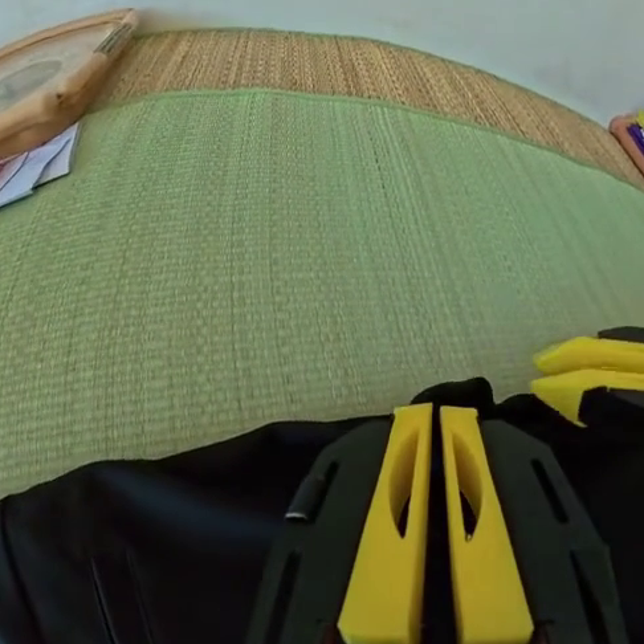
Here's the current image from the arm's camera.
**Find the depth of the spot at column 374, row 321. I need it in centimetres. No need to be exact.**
28

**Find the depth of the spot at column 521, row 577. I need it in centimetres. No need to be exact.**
5

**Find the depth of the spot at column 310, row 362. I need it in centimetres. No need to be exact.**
26

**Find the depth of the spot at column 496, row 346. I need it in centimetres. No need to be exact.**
29

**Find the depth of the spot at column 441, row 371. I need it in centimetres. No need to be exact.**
27

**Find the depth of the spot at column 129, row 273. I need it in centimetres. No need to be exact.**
28

